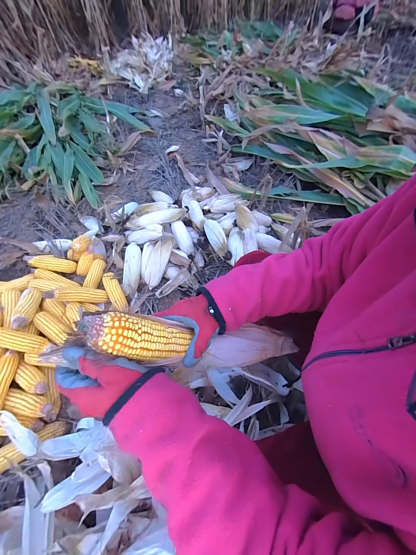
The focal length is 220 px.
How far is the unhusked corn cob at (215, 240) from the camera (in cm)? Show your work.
Edge pixels: (205, 219), (224, 256)
Physical size ≈ 17.1 cm
Size in the image = sqrt((224 - 205)^2 + (256 - 219)^2) = 42 px
Distance from the camera = focal length * physical size / size in the image = 220 * 17.1 / 42 = 89.6 cm
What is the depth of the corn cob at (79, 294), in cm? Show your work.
Edge pixels: (43, 293), (108, 297)
Physical size ≈ 23.7 cm
Size in the image = sqrt((108 - 43)^2 + (297 - 293)^2) = 65 px
Distance from the camera = focal length * physical size / size in the image = 220 * 23.7 / 65 = 80.2 cm
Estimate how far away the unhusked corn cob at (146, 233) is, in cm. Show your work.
Edge pixels: (127, 241), (163, 228)
Physical size ≈ 16.9 cm
Size in the image = sqrt((163 - 127)^2 + (241 - 228)^2) = 38 px
Distance from the camera = focal length * physical size / size in the image = 220 * 16.9 / 38 = 97.8 cm
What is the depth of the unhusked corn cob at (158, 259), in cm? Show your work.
Edge pixels: (169, 235), (149, 288)
Physical size ≈ 23.8 cm
Size in the image = sqrt((169 - 149)^2 + (288 - 235)^2) = 57 px
Distance from the camera = focal length * physical size / size in the image = 220 * 23.8 / 57 = 91.9 cm
